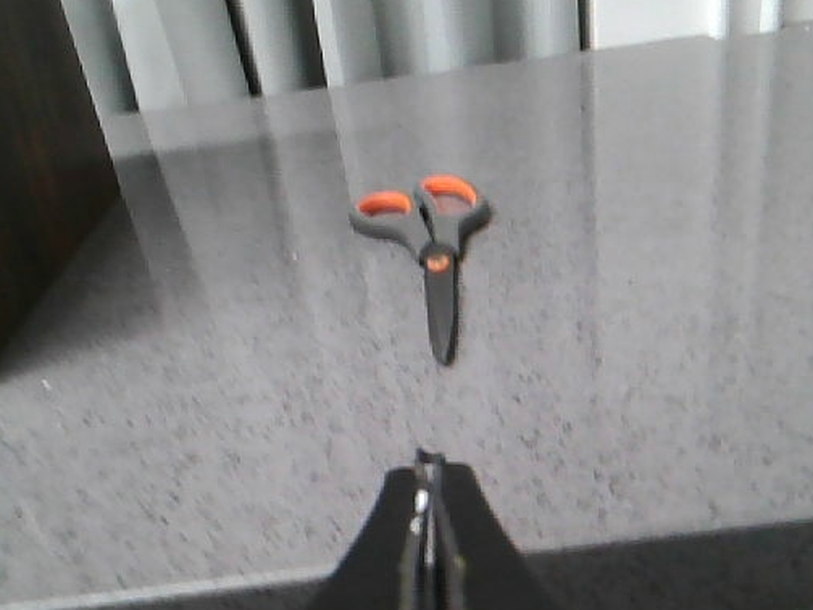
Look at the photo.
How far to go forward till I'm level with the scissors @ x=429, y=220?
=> Around 34.2 cm to go.
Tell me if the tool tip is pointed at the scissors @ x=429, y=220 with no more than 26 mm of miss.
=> no
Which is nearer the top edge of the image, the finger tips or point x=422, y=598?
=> The finger tips are closer to the top edge than point x=422, y=598.
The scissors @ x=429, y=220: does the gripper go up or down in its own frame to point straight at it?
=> Move the gripper down.
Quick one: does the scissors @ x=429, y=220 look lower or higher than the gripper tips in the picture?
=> In the picture, the scissors @ x=429, y=220 appears higher than the gripper tips.
